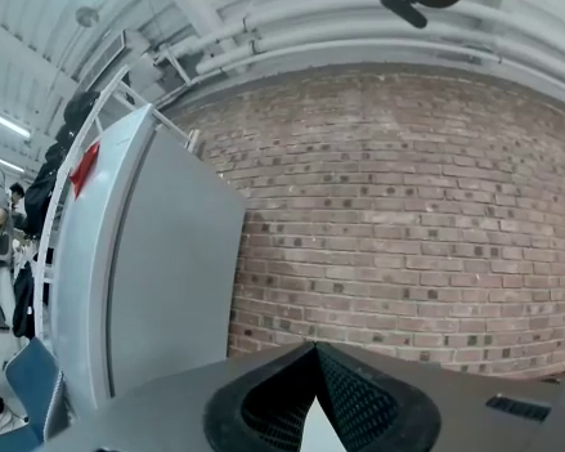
Prompt: How much is the distance from the surface at column 291, row 115 to the surface at column 146, row 151? In cm, please. Number only.
Response: 82.9

Prompt: Estimate the distance between the camera and the surface at column 429, row 376. In cm, please. Number only.
Response: 5.1

Prompt: Where along the depth axis is the surface at column 402, row 246, counting from the camera? In cm, please. Number only.
Response: 63.0

